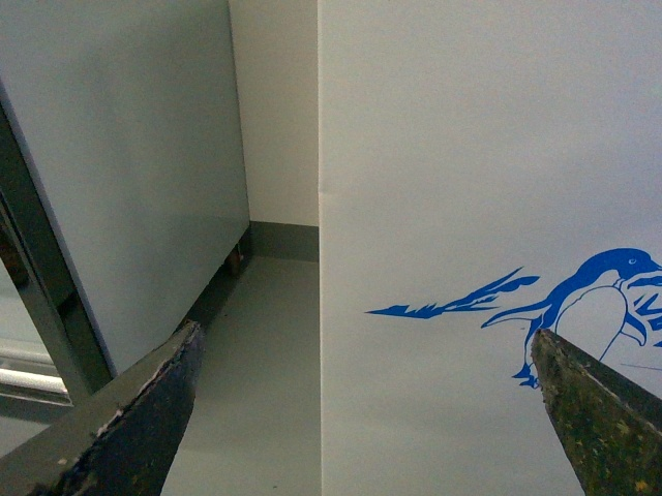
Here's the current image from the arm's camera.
**Question:** What is the depth value of the surface at (430, 117)? Round it. Say it as you would aloud.
**Answer:** twenty-three centimetres

**Question:** How much distance lies between the surface at (644, 411) and the surface at (419, 112), point to point? Round it. Say it as you would aloud.
**Answer:** nineteen centimetres

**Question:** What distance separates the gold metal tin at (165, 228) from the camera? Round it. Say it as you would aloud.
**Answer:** no gold metal tin in this image

**Question:** The white penguin-decal chest freezer at (467, 154) is how far from the camera? Round it. Say it as you would aloud.
**Answer:** twenty-four centimetres

